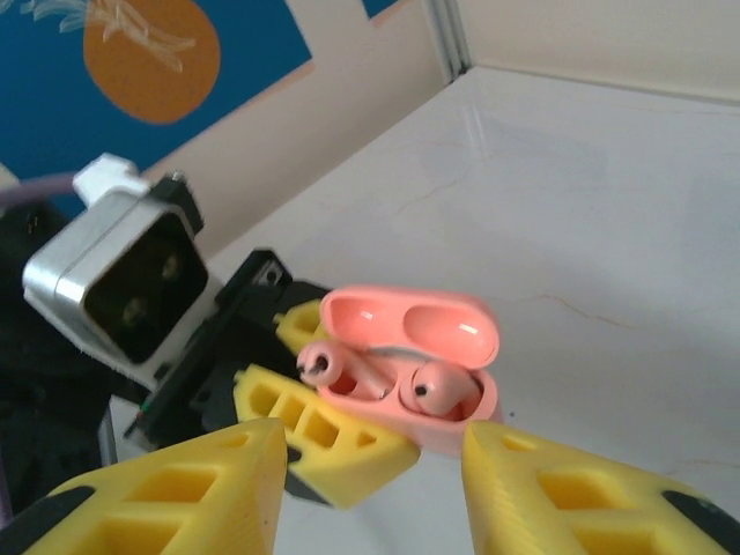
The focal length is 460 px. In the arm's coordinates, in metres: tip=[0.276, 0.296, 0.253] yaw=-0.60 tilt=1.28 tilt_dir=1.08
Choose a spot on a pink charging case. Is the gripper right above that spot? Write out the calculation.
Pink charging case: pixel (468, 407)
Going straight down, the gripper lands: below the picture
Offset right in the picture ≈ 0.016 m
Offset up in the picture ≈ 0.022 m
Picture right, in the arm's axes = (cos(yaw), sin(yaw)) = (cos(-0.60), sin(-0.60)) = (0.825, -0.565)
Picture up, in the arm's axes = (-sin(yaw), cos(yaw)) = (0.565, 0.825)
Move = offset right × picture right + offset up × picture up = 0.016 × (0.825, -0.565) + 0.022 × (0.565, 0.825) = (0.026, 0.009) m
Goal = tip + move = (0.276, 0.296) + (0.026, 0.009) = (0.302, 0.305) m
Distance to move = √(0.026² + 0.009²) = 0.028 m
Lined up (within 0.02 m)? 0.028 ≥ 0.02, so no
